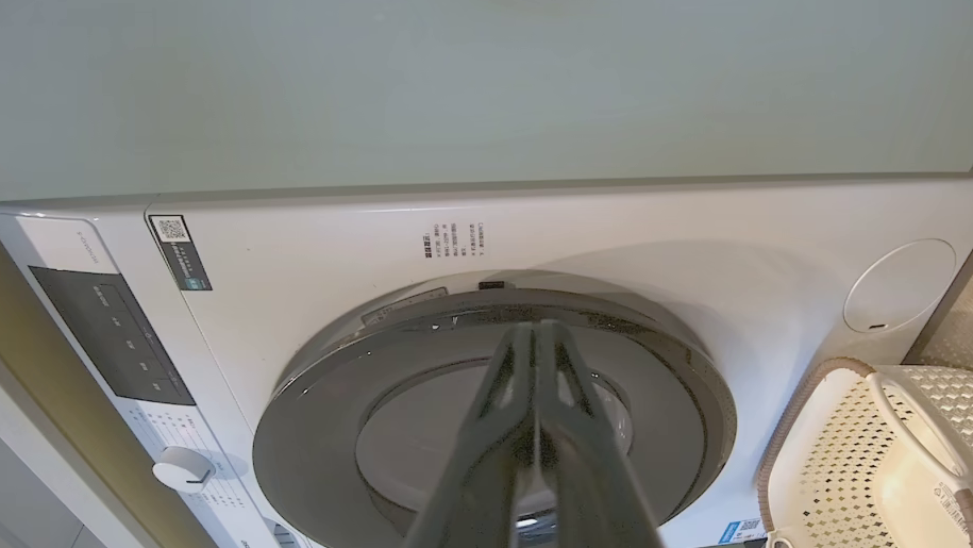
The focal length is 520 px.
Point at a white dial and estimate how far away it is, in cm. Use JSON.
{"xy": [182, 468], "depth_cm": 49.0}
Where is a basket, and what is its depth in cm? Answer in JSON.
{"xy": [933, 511], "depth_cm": 53.3}
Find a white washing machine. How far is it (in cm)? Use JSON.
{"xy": [285, 319], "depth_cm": 40.3}
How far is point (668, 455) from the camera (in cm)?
52.8
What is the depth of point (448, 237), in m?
0.378
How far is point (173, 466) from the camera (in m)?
0.487
